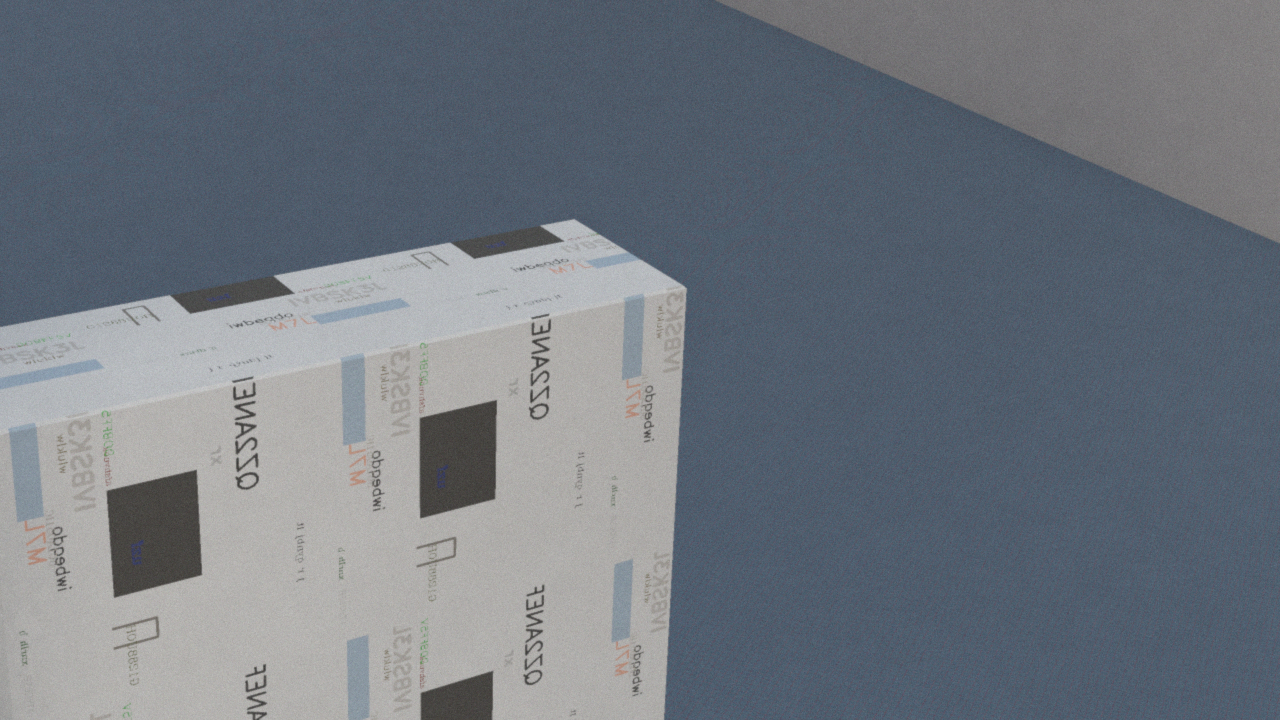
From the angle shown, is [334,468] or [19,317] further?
[19,317]

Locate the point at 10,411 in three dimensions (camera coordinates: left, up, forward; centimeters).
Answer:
(14.6, -1.2, 50.1)

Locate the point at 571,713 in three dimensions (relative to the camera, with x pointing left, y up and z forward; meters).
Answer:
(0.020, -0.102, 0.623)

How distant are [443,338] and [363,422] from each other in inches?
1.16

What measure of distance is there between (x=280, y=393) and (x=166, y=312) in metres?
0.049

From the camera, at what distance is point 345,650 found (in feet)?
1.867

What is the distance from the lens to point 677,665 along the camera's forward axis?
2407 mm

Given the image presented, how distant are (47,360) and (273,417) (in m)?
0.057

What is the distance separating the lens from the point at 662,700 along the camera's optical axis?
64.1 cm

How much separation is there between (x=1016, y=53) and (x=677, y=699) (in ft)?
7.166

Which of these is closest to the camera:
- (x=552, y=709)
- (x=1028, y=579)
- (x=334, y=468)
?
(x=334, y=468)

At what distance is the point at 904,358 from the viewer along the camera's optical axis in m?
3.199

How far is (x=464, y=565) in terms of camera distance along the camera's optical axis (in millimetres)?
581

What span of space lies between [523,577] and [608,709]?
0.061m

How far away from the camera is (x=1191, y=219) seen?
379.6 centimetres

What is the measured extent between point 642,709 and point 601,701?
16mm

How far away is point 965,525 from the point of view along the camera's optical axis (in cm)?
273.3

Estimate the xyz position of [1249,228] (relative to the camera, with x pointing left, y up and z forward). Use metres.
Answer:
(-1.061, 0.229, 3.757)

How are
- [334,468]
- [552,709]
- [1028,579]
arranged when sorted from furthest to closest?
1. [1028,579]
2. [552,709]
3. [334,468]

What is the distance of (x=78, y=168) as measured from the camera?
3.809 meters

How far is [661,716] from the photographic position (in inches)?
25.34

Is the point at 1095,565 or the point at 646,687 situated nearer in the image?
the point at 646,687

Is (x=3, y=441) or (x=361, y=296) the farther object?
(x=361, y=296)
